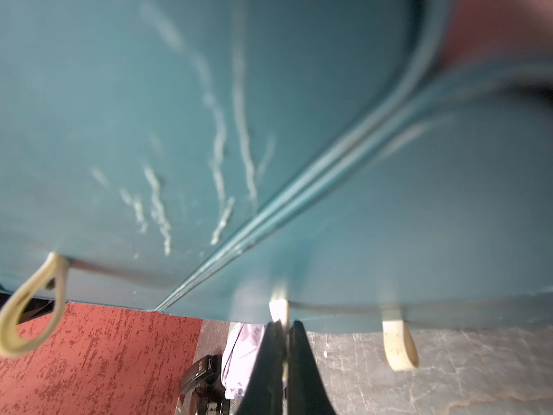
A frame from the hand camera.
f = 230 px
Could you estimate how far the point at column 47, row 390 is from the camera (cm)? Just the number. 50.1
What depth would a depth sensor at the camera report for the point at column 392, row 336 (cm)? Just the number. 12.1
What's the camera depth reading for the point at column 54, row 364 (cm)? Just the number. 51.5
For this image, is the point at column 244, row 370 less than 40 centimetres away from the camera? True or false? True.
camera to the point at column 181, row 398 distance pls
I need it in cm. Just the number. 58.3
